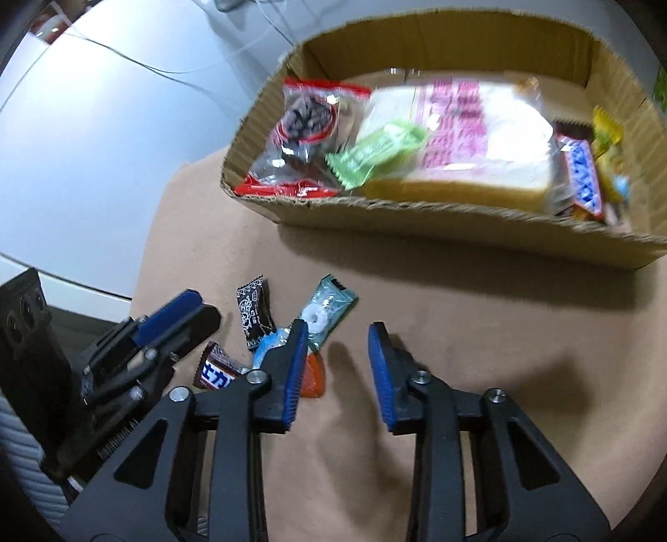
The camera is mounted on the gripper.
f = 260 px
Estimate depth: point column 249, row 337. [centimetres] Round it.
16cm.

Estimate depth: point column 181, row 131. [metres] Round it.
It's 0.37m away.

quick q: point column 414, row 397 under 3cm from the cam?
no

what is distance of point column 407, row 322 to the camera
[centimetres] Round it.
That's 13cm.

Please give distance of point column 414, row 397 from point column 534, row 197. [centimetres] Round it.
Close to 9cm.

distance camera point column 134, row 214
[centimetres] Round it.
The depth is 32cm.

